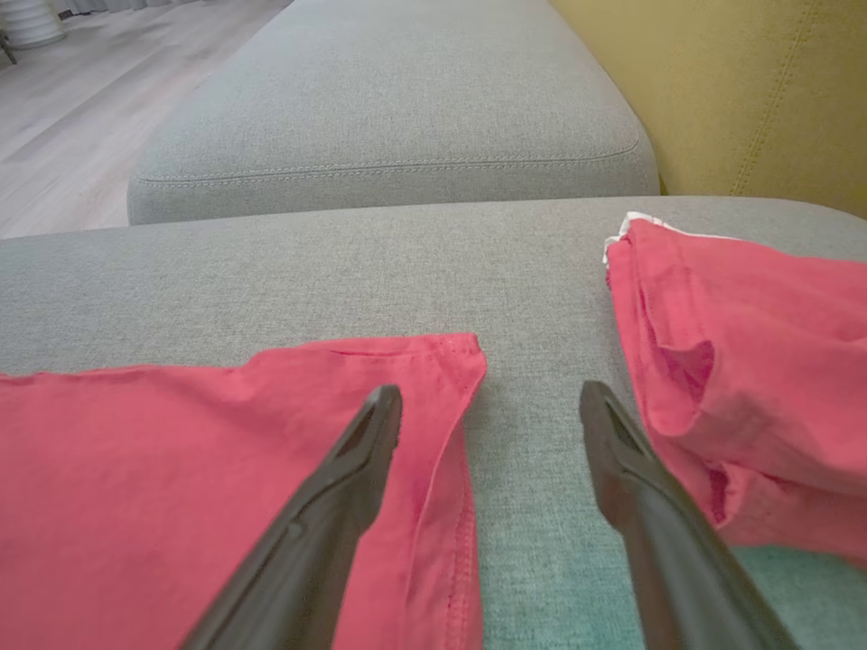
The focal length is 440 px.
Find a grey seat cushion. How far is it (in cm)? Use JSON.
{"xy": [400, 102], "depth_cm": 44.1}
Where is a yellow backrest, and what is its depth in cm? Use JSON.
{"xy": [862, 106], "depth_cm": 34.5}
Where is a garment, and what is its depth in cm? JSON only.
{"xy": [854, 421], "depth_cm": 11.9}
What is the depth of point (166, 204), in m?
0.41
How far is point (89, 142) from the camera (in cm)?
128.6
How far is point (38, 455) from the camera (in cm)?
13.9
